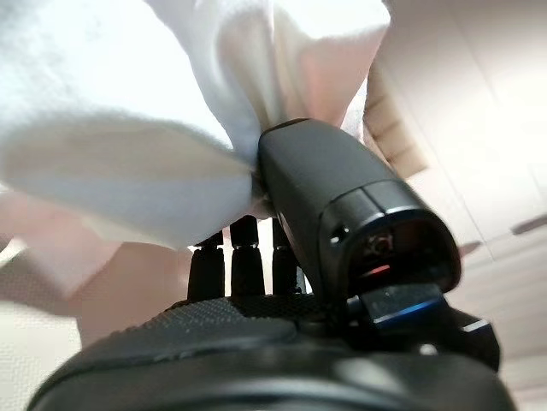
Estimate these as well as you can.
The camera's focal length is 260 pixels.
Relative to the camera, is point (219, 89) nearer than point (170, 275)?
Yes.
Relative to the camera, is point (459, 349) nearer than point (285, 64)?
Yes.
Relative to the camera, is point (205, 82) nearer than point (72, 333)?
Yes.
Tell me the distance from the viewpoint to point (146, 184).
0.087 m.
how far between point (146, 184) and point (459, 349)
0.092 m.
